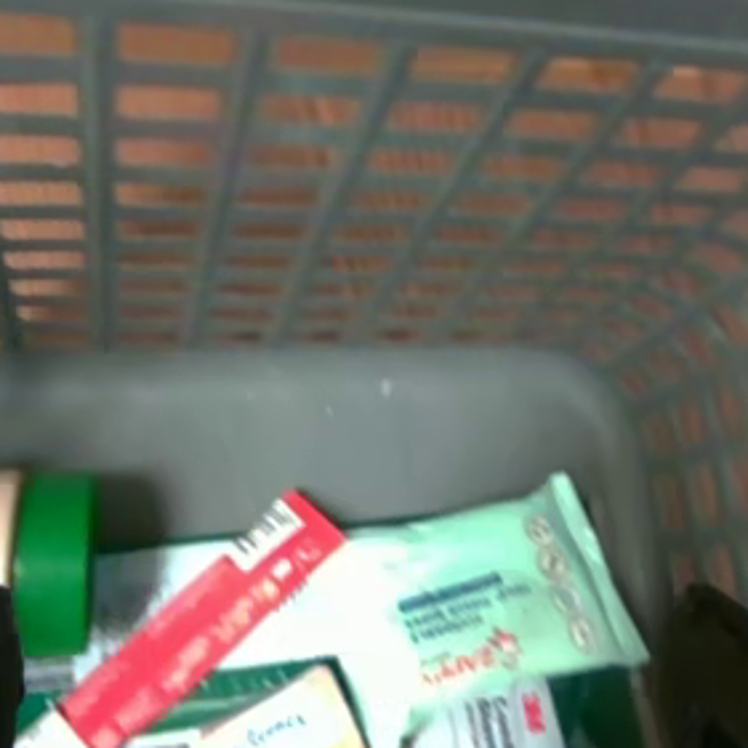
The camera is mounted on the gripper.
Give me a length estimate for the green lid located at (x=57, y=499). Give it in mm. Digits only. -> 61
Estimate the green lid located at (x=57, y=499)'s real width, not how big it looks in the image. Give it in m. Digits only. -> 0.024
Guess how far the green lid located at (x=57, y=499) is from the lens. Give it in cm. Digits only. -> 30.0
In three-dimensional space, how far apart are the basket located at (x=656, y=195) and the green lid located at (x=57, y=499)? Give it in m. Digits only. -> 0.232
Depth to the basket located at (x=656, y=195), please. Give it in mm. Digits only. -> 298
